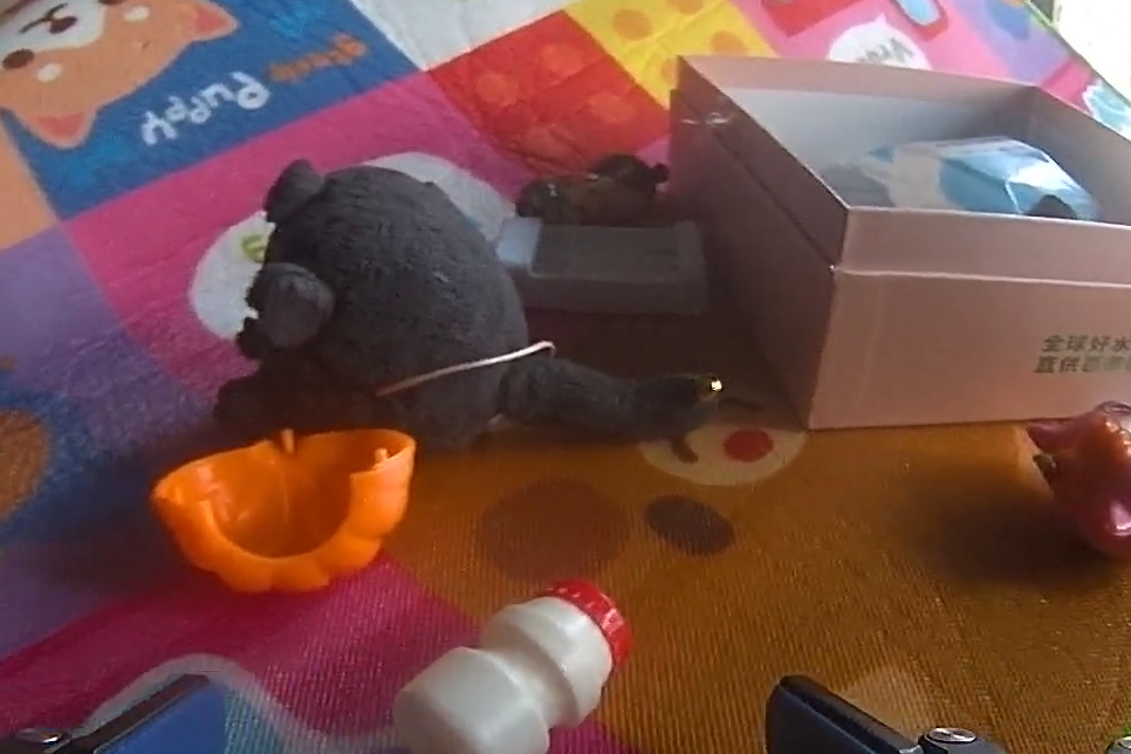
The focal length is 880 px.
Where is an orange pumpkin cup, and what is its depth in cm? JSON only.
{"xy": [283, 507], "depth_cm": 20.1}
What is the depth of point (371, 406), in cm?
20.7
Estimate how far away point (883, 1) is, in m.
0.484
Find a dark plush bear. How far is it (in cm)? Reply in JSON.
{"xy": [389, 302], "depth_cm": 20.2}
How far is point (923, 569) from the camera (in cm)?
19.9
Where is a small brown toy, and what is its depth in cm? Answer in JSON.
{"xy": [594, 191], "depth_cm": 33.9}
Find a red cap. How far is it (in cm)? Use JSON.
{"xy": [598, 612], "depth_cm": 16.6}
